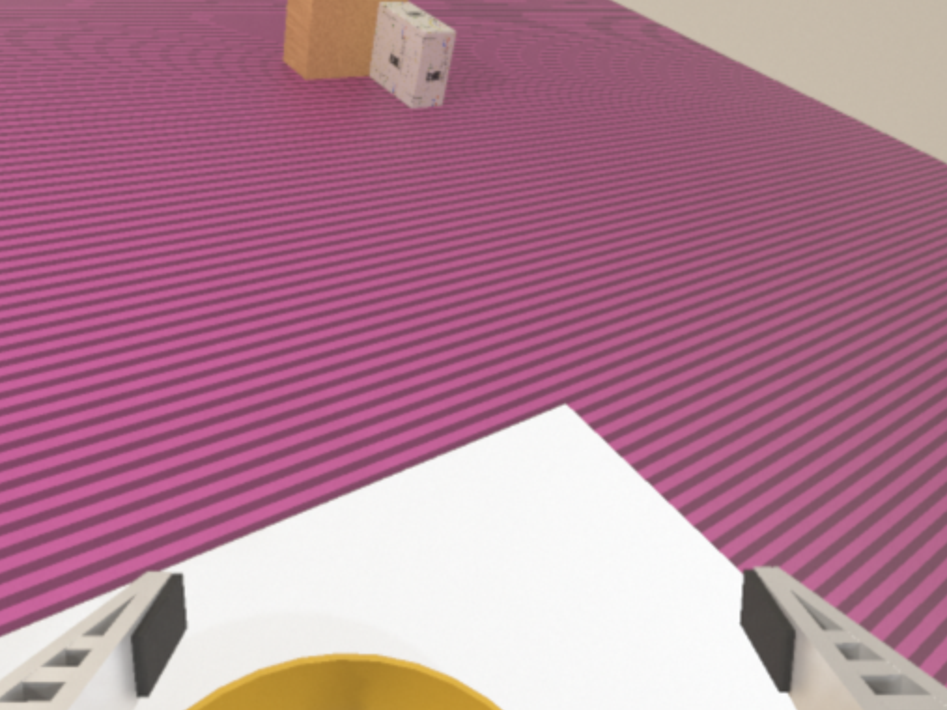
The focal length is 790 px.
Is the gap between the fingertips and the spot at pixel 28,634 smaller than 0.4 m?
yes
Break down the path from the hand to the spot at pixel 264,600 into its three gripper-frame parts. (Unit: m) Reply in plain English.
I can touch the spot at pixel 264,600 with my fingertips by moving 0.099 m left, 0.143 m down and 0.226 m forward.
